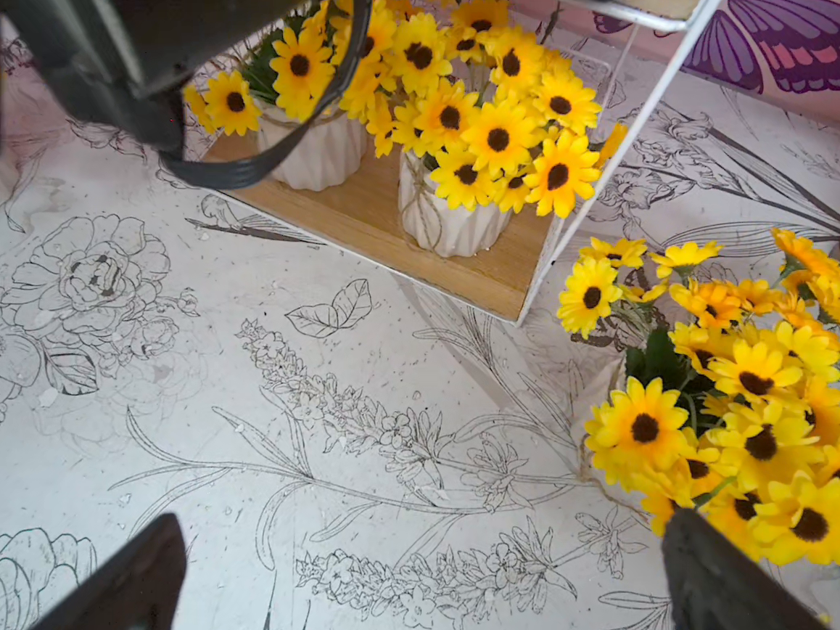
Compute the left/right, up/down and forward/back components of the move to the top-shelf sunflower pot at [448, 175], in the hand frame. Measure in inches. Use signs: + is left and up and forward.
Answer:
(-0.4, 0.8, 6.4)
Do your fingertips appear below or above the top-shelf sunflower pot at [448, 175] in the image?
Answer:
below
